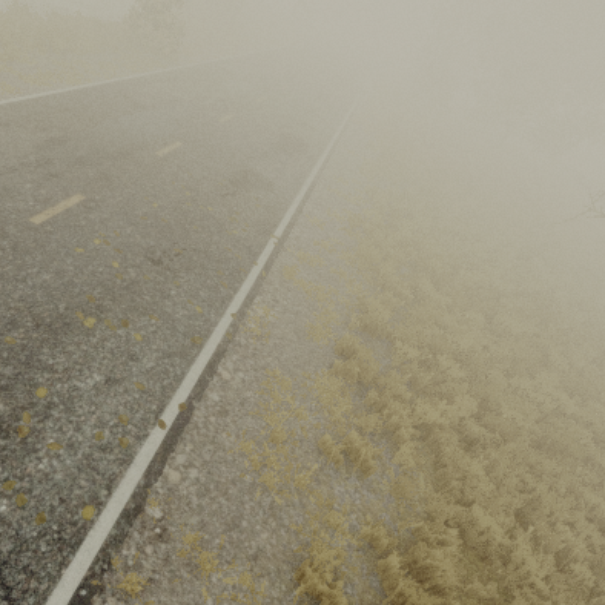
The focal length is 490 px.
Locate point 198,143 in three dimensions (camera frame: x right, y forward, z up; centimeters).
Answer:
(-306, 1403, 460)

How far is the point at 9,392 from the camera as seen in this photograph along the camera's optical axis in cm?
520

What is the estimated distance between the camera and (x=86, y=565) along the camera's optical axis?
4.35 metres

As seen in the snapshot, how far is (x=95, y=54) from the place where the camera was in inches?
691

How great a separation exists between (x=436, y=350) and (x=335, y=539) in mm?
5558

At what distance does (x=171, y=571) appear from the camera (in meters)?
4.85

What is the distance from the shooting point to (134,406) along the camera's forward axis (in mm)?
5974

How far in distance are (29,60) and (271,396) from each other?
1360 centimetres

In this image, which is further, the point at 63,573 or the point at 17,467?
the point at 17,467

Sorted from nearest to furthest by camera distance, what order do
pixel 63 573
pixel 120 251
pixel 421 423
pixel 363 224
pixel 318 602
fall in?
pixel 63 573 → pixel 318 602 → pixel 120 251 → pixel 421 423 → pixel 363 224

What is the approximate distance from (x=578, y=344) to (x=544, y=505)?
8256 millimetres

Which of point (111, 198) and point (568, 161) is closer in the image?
point (111, 198)

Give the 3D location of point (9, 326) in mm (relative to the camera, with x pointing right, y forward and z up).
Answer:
(-3780, 5875, -307)

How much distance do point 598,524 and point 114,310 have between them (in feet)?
29.5

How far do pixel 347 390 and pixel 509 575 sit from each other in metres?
3.32

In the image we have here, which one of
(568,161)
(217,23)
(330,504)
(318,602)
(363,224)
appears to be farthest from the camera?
(568,161)

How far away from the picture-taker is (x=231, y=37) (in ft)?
101

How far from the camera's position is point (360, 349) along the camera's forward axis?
29.0 ft

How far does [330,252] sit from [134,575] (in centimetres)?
937

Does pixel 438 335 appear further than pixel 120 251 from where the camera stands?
Yes

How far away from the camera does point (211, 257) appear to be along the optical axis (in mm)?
9570

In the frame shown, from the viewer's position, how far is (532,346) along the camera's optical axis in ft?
46.0
